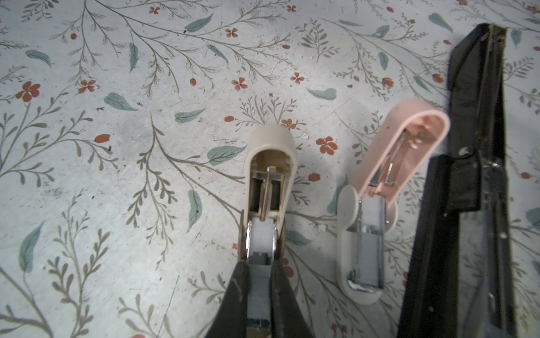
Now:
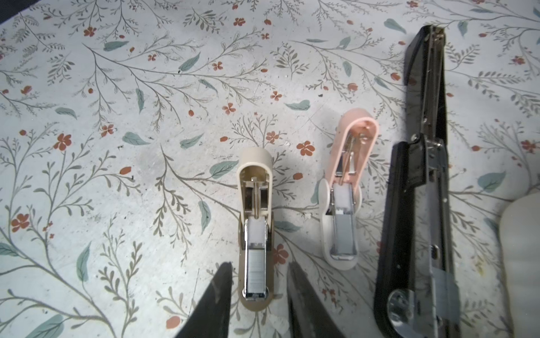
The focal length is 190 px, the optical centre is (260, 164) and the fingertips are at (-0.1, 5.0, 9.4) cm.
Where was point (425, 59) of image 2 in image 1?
[482, 61]
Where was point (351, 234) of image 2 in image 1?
[379, 260]
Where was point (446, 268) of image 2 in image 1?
[502, 326]
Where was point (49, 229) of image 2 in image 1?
out of view
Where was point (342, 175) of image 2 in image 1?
[375, 185]
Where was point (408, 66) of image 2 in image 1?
[456, 69]
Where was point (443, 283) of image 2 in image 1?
out of view
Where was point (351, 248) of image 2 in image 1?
[376, 278]
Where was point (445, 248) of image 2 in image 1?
[501, 298]
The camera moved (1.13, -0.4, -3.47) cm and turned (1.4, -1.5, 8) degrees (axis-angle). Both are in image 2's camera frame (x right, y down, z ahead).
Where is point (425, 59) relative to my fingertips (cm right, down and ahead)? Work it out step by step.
In image 1: (482, 61)
Lens distortion: small
With the camera's turn undone = (482, 61) rotated by (-1.4, 1.5, -8) degrees = (474, 33)
Parallax in x = 474 - 425 = 49 px
Pixels from centre = 474 - 260 = 214 px
Depth = (focal length × move right - pixels from centre × move ahead) / parallax = (190 × 1.13 - 214 × (-3.47)) / 49 = (214.7 - (-742.58)) / 49 = 957.28 / 49 = 19.5 cm
Right of the camera ≈ 17.0 cm
Down from the camera ≈ -10.0 cm
From the fingertips = (right, down, depth) - fingertips = (17.0, -10.0, 19.5) - (-0.1, 5.0, 9.4) = (17.1, -15.0, 10.1) cm
Between the fingers? no
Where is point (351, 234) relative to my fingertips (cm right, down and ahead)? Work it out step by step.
In image 1: (379, 260)
Lens distortion: small
With the camera's turn undone = (379, 260) rotated by (-1.4, 1.5, -8) degrees = (401, 249)
Parallax in x = 401 - 351 = 50 px
Pixels from centre = 401 - 260 = 141 px
Depth = (focal length × move right - pixels from centre × move ahead) / parallax = (190 × 1.13 - 141 × (-3.47)) / 50 = (214.7 - (-489.27)) / 50 = 703.97 / 50 = 14.1 cm
Right of the camera ≈ 6.8 cm
Down from the camera ≈ 4.9 cm
From the fingertips = (right, down, depth) - fingertips = (6.8, 4.9, 14.1) - (-0.1, 5.0, 9.4) = (6.9, -0.1, 4.7) cm
Between the fingers? no
